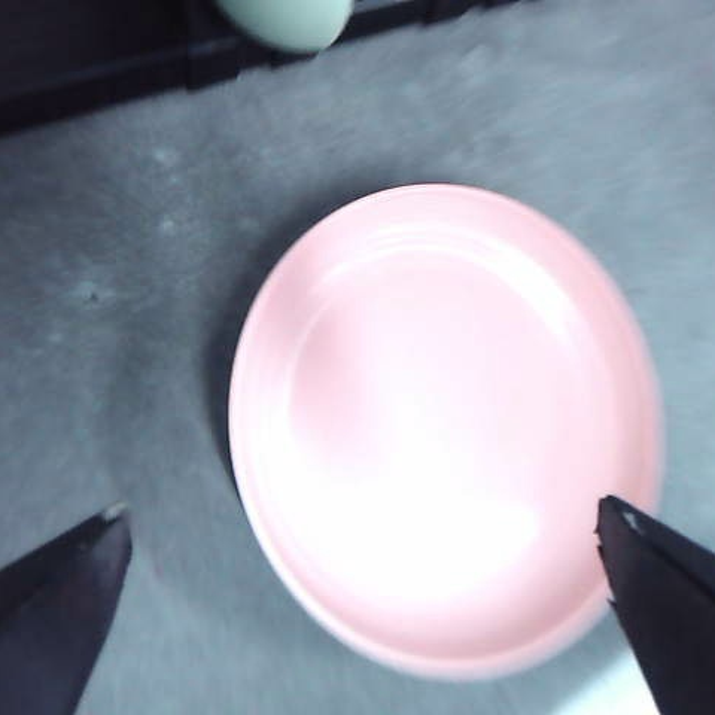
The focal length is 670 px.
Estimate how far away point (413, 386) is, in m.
0.307
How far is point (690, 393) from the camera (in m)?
0.372
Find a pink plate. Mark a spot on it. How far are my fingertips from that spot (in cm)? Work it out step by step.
Where the fingertips would meet: pixel (371, 521), depth ≈ 12.3 cm
Pink plate: pixel (444, 425), depth ≈ 30.9 cm
Ahead = object depth - fingertip depth = 30.9 - 12.3 = 18.6 cm
Right of the fingertips ≈ 3.5 cm
Down from the fingertips ≈ 0.1 cm
Straight-line distance = √(ahead² + right² + down²) = √(18.6² + 3.5² + 0.1²) = 18.9 cm
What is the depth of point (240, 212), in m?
0.303
